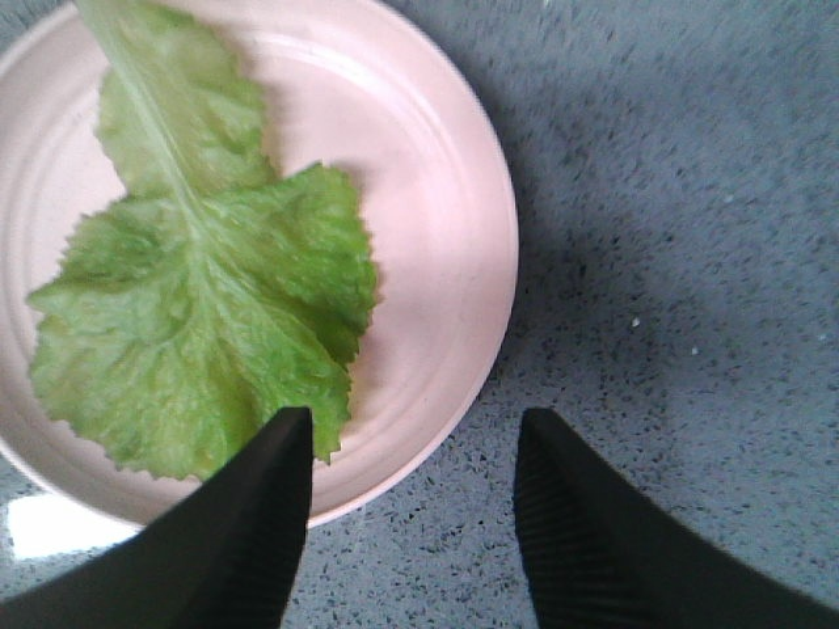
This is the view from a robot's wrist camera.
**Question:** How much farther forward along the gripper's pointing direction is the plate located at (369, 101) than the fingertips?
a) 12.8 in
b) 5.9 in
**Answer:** b

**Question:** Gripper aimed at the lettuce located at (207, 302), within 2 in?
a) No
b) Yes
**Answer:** a

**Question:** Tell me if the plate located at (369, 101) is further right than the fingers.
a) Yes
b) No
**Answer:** b

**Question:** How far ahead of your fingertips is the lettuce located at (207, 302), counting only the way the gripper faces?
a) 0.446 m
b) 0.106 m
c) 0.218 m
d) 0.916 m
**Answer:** b

